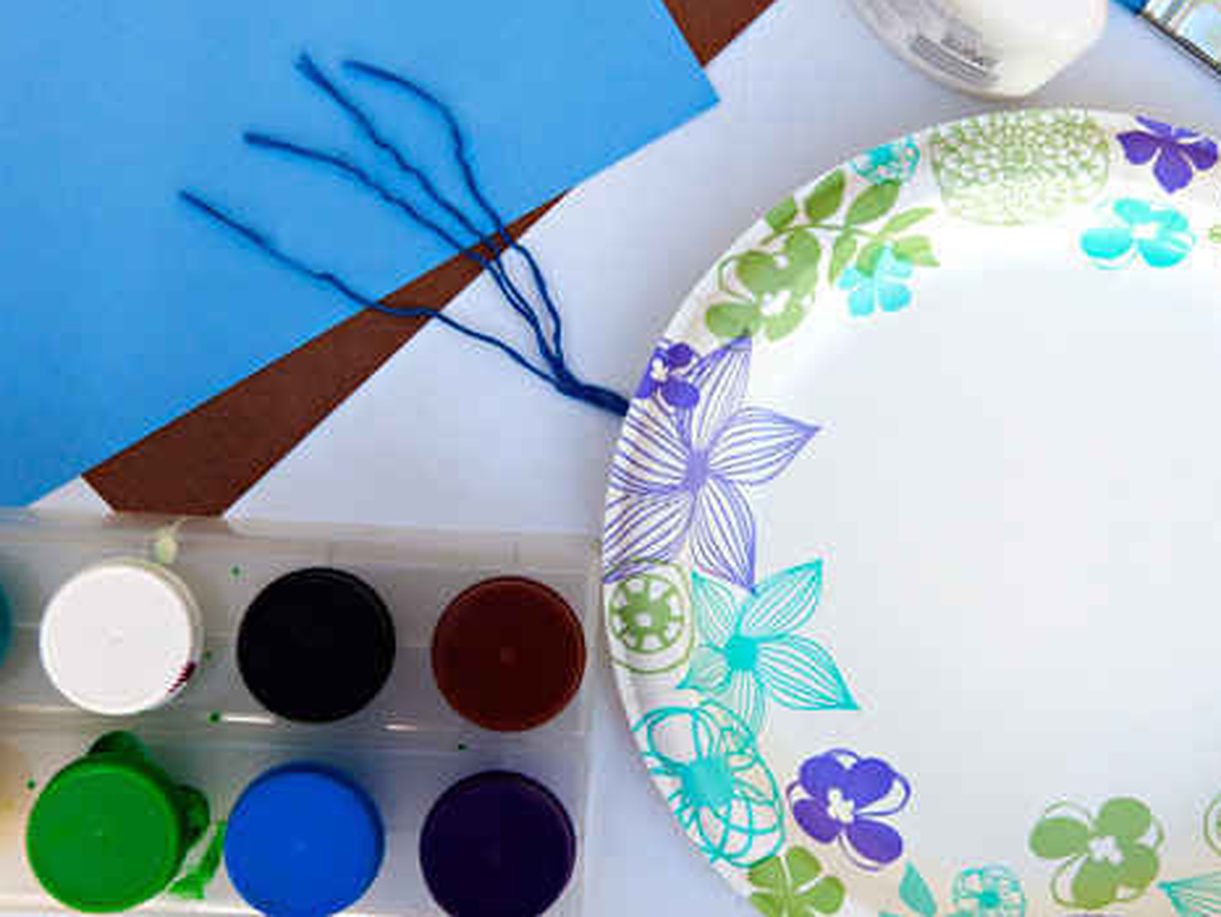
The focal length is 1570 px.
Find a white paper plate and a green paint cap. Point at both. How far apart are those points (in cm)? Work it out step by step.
White paper plate: pixel (1054, 567), depth: about 40.3 cm
Green paint cap: pixel (111, 829), depth: about 34.0 cm
Gap in the image plane: about 22.3 cm
Depth gap = 40.3 - 34.0 = 6.3 cm
Distance = sqrt(gap in the image plane^2 + depth gap^2) = sqrt(22.3^2 + 6.3^2) = 23.2 cm
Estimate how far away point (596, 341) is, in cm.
41.3
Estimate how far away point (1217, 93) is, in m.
0.418
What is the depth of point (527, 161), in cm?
41.5
